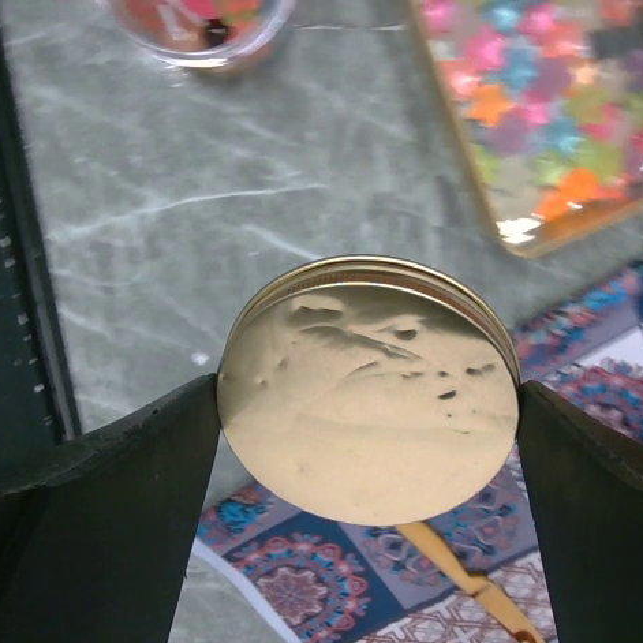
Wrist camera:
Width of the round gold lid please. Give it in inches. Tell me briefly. Approximately 3.0 in.
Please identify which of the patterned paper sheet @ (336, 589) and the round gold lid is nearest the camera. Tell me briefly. the round gold lid
